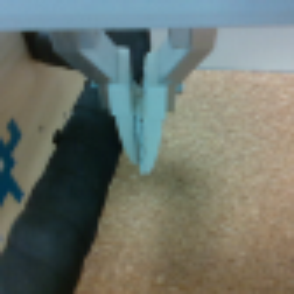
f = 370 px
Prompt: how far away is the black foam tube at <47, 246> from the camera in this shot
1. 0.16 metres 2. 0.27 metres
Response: 2

